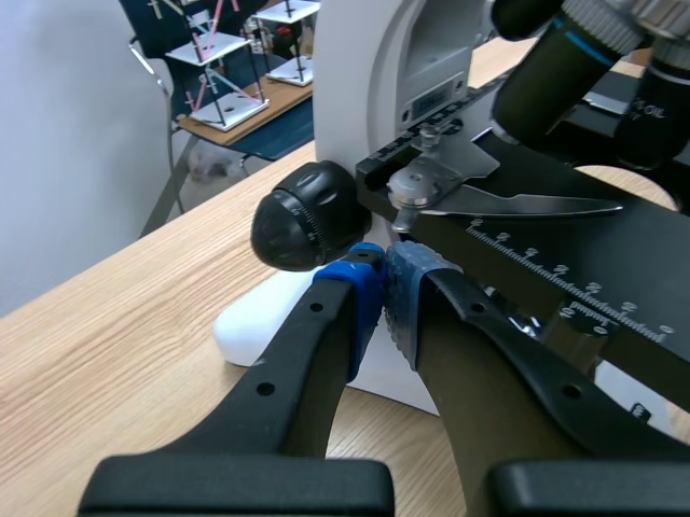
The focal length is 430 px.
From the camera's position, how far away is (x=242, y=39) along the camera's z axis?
1.036 metres

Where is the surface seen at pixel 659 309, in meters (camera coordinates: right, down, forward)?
(0.084, 0.012, 0.114)

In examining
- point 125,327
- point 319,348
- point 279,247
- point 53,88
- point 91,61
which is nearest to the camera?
point 319,348

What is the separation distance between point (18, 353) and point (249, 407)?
1.230 feet

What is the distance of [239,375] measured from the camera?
0.315 meters

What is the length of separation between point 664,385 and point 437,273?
0.069 m

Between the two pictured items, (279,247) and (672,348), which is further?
(279,247)

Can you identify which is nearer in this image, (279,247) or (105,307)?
(279,247)

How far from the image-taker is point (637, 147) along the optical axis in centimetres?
14.1

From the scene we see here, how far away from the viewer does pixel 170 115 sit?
1.150 metres

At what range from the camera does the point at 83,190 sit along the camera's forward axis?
1170 mm

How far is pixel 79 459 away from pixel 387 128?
290 mm

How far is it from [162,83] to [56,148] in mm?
322

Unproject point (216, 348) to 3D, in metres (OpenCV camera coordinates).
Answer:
(-0.104, 0.065, 0.332)

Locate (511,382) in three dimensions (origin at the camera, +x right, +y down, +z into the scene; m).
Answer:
(0.028, 0.020, 0.073)

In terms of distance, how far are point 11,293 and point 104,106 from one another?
0.578 metres

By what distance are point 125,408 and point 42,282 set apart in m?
0.990

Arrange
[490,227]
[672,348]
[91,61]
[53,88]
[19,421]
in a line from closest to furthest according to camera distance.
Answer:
[672,348] → [490,227] → [19,421] → [53,88] → [91,61]

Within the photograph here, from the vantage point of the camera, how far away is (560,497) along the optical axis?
0.137 feet

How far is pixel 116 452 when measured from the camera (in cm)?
28.2

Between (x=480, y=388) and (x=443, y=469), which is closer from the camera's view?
(x=480, y=388)

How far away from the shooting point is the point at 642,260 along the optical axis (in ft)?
0.409

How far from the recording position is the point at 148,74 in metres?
1.350
